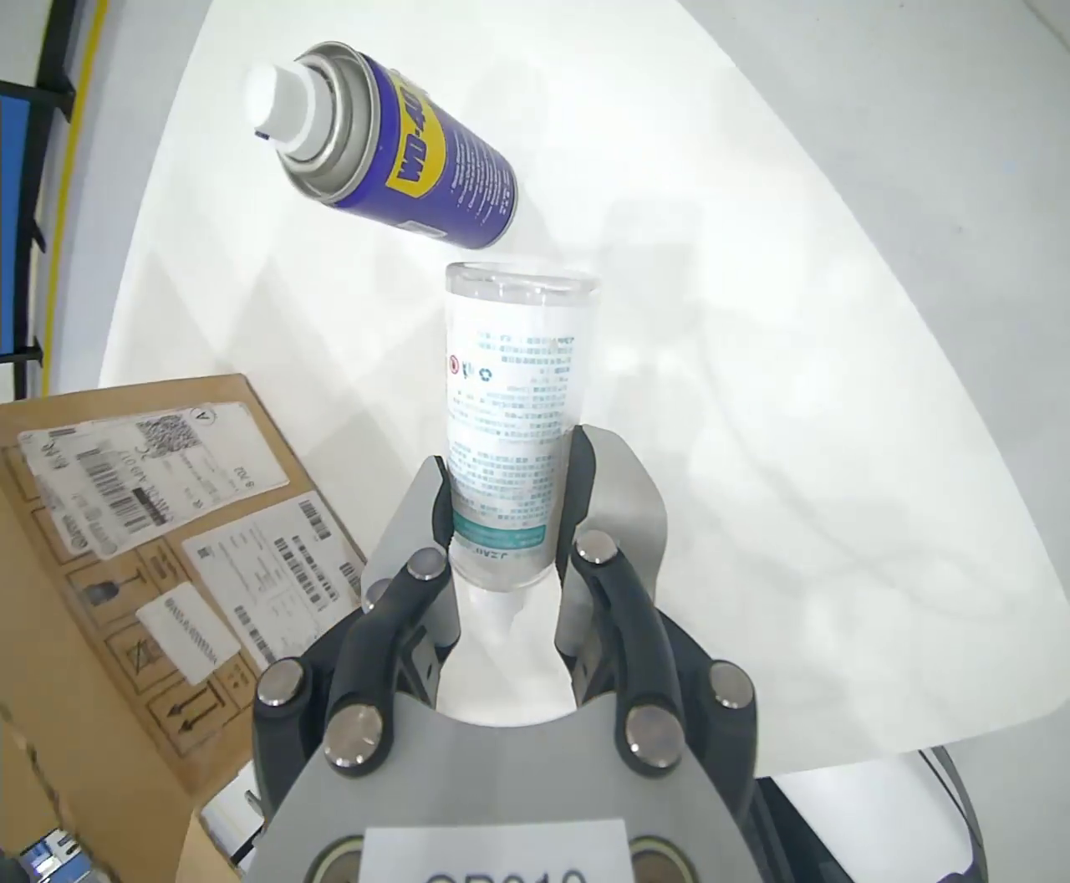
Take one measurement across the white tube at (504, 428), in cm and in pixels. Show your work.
Physical span ≈ 3.2 cm
Edges: (447, 421), (568, 436)
Span in the image = √((568 - 447)² + (436 - 421)²) = 122 px
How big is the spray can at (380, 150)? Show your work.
Physical span ≈ 10.8 cm
Edges: (248, 76), (509, 222)
Span in the image = √((509 - 248)² + (222 - 76)²) = 299 px
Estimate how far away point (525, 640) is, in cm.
25.9
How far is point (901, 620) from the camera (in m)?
0.165
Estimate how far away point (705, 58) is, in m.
0.144
